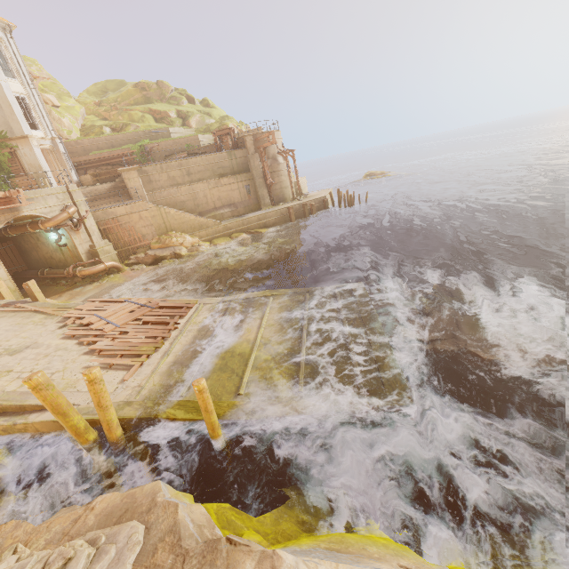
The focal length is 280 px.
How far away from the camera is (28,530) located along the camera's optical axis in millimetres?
4168

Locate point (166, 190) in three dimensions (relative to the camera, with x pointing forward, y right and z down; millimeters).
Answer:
(24781, -10261, -8170)

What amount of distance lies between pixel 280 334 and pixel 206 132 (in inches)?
1314

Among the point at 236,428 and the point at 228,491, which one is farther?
the point at 236,428

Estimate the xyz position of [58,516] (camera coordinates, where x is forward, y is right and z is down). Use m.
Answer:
(4.31, -3.43, 3.52)

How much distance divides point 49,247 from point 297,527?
24805 millimetres

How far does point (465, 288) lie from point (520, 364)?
562 cm

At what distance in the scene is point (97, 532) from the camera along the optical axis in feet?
12.6

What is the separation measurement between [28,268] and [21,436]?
21.7 meters

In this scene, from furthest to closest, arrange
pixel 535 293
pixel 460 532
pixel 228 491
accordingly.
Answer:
1. pixel 535 293
2. pixel 228 491
3. pixel 460 532

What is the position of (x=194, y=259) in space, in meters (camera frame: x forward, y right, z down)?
(22.39, -7.10, -1.99)

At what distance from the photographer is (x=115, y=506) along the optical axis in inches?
167

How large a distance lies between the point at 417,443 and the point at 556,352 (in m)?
4.56

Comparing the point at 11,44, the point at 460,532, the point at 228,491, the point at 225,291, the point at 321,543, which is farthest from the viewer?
the point at 11,44

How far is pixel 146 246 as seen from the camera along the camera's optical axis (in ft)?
73.8

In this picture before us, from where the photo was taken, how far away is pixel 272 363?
28.1 feet

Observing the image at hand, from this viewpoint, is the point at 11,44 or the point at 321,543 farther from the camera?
the point at 11,44

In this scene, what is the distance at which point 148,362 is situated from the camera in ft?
31.1

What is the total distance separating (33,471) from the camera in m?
7.37

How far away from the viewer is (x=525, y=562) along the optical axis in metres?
3.97

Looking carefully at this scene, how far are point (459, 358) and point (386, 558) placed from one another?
18.6 feet

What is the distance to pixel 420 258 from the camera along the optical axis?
627 inches

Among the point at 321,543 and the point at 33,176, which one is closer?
the point at 321,543
